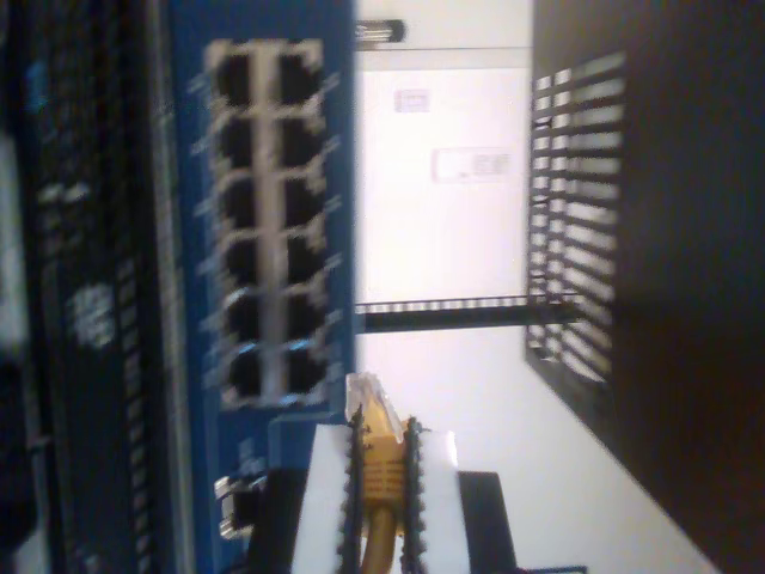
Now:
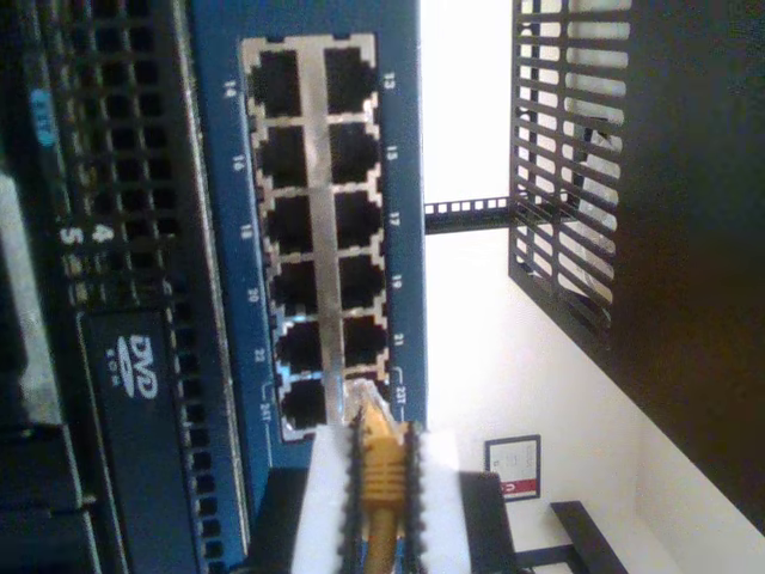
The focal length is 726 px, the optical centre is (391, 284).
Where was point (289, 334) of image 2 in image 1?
[233, 306]
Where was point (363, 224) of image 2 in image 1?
[302, 210]
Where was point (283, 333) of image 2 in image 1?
[228, 304]
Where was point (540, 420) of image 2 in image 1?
[586, 549]
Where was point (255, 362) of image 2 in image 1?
[200, 330]
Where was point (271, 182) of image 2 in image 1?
[225, 166]
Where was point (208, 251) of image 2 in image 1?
[163, 217]
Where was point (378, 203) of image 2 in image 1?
[314, 191]
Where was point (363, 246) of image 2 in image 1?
[301, 229]
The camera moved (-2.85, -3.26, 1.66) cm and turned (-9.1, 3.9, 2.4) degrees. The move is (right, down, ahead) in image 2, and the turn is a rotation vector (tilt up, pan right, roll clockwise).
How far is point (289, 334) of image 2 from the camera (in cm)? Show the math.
Match in image 1: (233, 306)
Lens distortion: small
With the camera's turn undone = (233, 306) rotated by (9.1, -3.9, -2.4) degrees = (178, 197)
Shift in y = 197 − 334 = -137 px
Pixels from centre = 197 − 284 = -87 px
Depth = (focal length × move down − pixels from centre × move ahead) ÷ shift = (726 × (-3.26) − (-87) × 1.66) ÷ (-137) = (-2366.76 − (-144.42)) ÷ (-137) = -2222.34 ÷ (-137) = 16.2 cm
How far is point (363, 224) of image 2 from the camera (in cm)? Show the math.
Match in image 1: (302, 210)
Lens distortion: small
With the camera's turn undone = (302, 210) rotated by (9.1, -3.9, -2.4) degrees = (242, 94)
Shift in y = 94 − 224 = -130 px
Pixels from centre = 94 − 284 = -190 px
Depth = (focal length × move down − pixels from centre × move ahead) ÷ shift = (726 × (-3.26) − (-190) × 1.66) ÷ (-130) = (-2366.76 − (-315.4)) ÷ (-130) = -2051.36 ÷ (-130) = 15.8 cm
